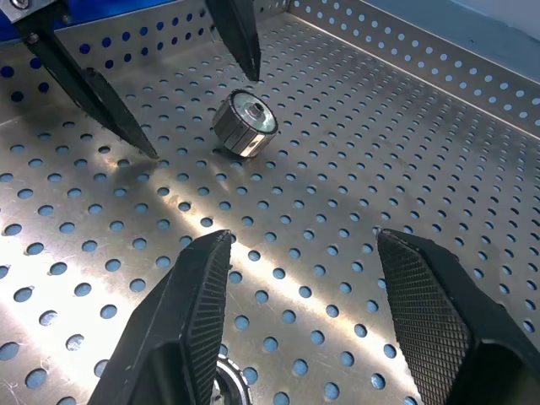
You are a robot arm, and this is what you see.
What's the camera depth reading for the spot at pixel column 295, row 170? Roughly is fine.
23 centimetres
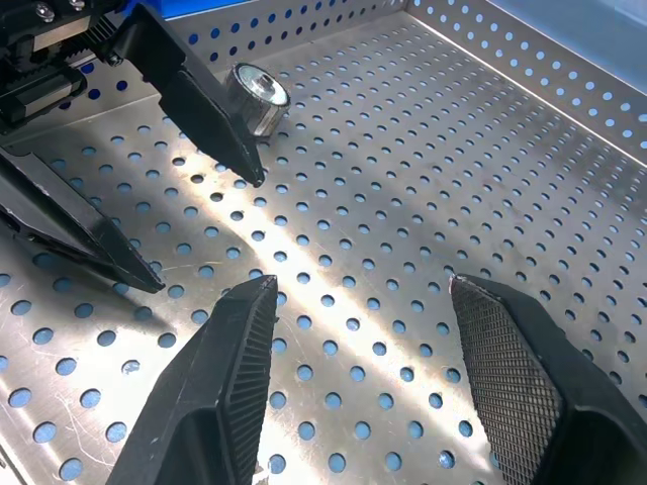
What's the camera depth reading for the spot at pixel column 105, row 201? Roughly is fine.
19 centimetres
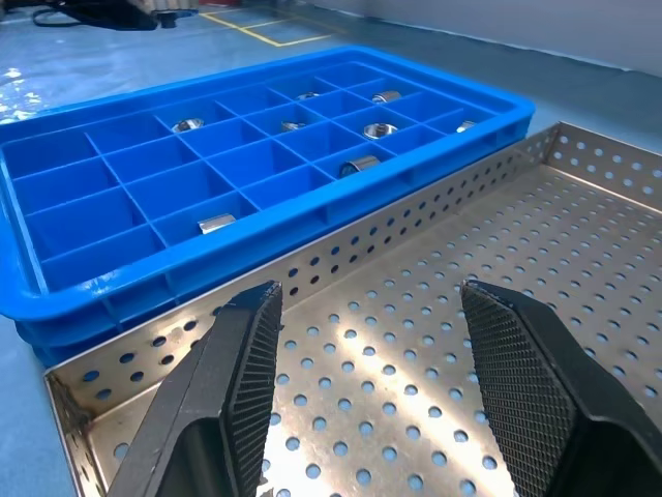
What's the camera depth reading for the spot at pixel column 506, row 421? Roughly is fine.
8 centimetres
